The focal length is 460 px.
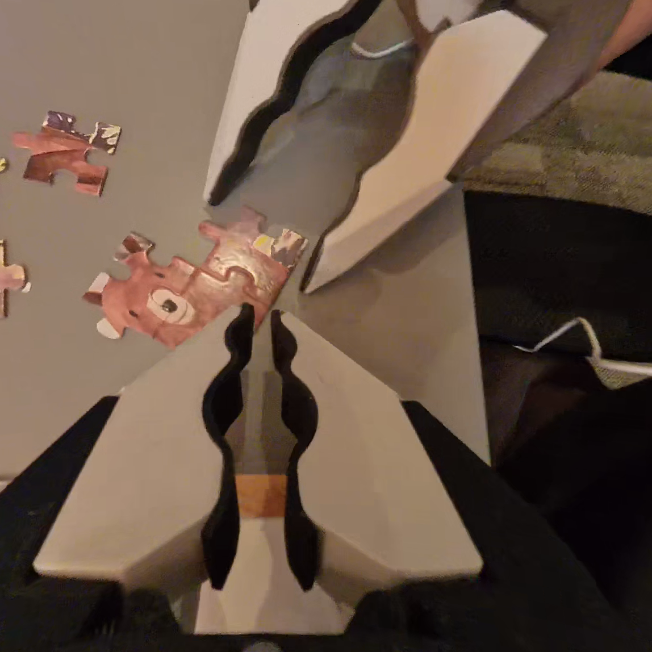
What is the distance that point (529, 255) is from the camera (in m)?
0.28

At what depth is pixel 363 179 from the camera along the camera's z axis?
0.15 m

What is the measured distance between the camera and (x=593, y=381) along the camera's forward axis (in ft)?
0.98

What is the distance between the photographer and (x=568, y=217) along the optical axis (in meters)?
0.30

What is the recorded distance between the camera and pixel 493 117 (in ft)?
0.46

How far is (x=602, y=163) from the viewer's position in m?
1.27

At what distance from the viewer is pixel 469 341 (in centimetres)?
19.6

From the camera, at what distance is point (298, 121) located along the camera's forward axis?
0.697 feet

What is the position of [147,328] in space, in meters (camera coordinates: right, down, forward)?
(-0.069, 0.002, 0.165)

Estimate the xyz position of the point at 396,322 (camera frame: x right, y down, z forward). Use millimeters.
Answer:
(26, 0, 191)

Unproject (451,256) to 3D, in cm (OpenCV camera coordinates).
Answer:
(5.1, -2.7, 20.7)

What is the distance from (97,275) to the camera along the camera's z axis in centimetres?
16.8

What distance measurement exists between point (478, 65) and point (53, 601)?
15.7cm
